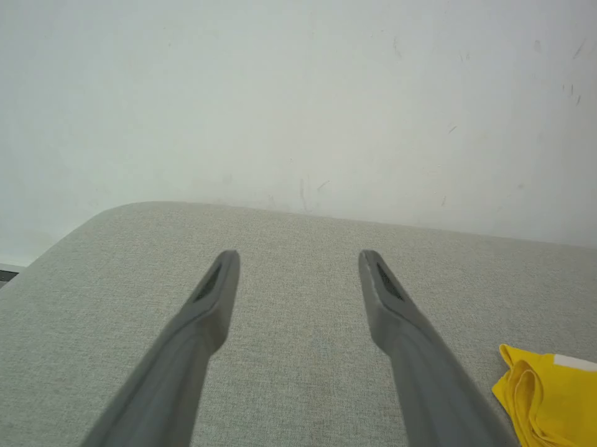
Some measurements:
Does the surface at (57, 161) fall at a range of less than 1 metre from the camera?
Yes.
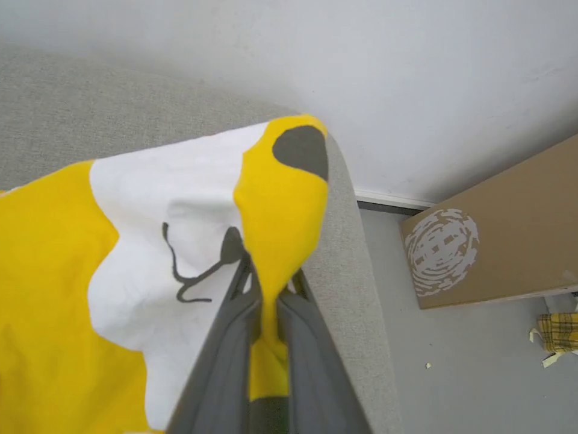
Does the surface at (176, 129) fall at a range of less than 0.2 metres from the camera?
No.
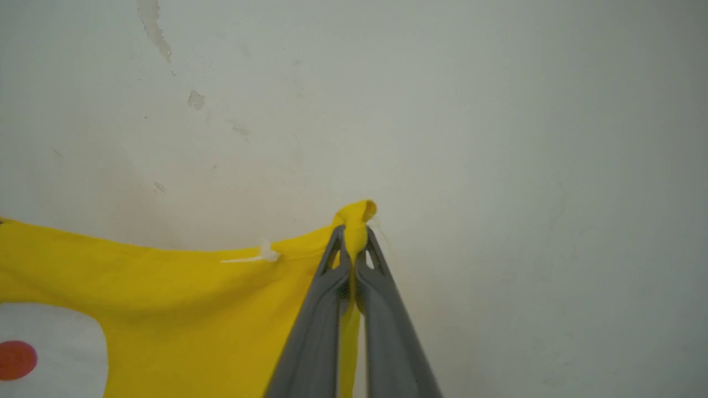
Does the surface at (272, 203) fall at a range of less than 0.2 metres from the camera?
No.
